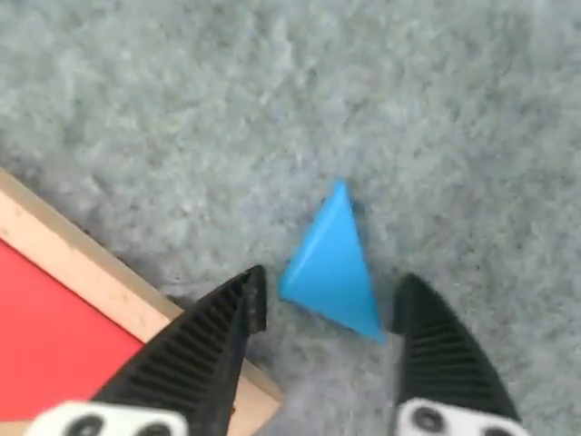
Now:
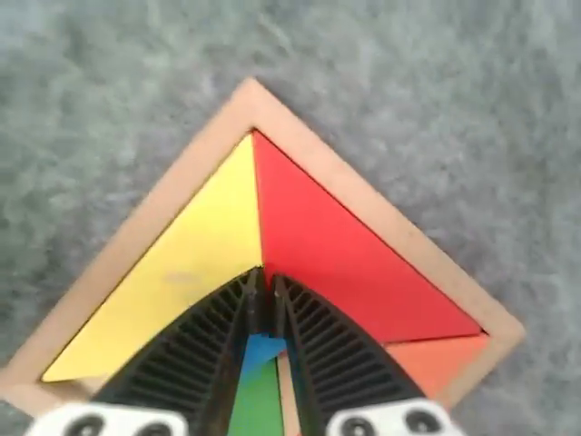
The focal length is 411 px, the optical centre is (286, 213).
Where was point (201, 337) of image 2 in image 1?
on the gripper
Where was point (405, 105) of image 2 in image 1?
[136, 143]
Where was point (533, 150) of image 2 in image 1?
[304, 202]
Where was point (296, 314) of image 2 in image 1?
on the gripper
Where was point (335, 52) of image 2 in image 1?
[33, 71]
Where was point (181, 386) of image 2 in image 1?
on the gripper
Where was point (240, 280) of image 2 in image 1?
on the gripper
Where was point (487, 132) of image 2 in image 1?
[247, 179]
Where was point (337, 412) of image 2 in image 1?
on the gripper
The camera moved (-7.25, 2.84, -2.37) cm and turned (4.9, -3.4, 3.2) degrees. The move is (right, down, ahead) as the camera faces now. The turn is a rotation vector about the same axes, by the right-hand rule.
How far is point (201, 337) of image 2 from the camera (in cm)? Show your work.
Match in image 1: it moves with the camera, so can't triangulate
Depth by eye ≈ 10.0 cm
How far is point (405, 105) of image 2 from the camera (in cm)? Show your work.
Match in image 1: (136, 143)
Lens distortion: small
Without the rotation = (136, 143) rotated by (-4.9, 3.4, -3.2) degrees = (162, 187)
Parallax in x = 162 - 405 = -243 px
Pixels from centre = 162 - 286 = -124 px
Depth = (focal length * move right - pixels from centre * move ahead) / parallax = (411 * (-7.25) - (-124) * (-2.37)) / (-243) = (-2979.75 - 293.88) / (-243) = -3273.63 / (-243) = 13.5 cm
